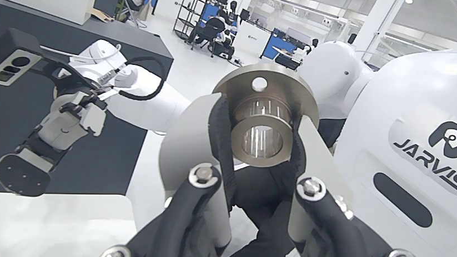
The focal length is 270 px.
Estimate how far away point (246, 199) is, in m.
1.240
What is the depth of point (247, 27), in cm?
640.3
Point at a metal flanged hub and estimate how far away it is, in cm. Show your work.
Position in the image: (269, 97)
Edge pixels: (254, 65), (284, 160)
Size in pixels = √((284 - 254)² + (160 - 65)²) = 100 px
Physical size ≈ 5.1 cm
Depth = focal length · physical size / size in pixels = 270 · 5.1 / 100 = 13.8 cm
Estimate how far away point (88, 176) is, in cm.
119.5
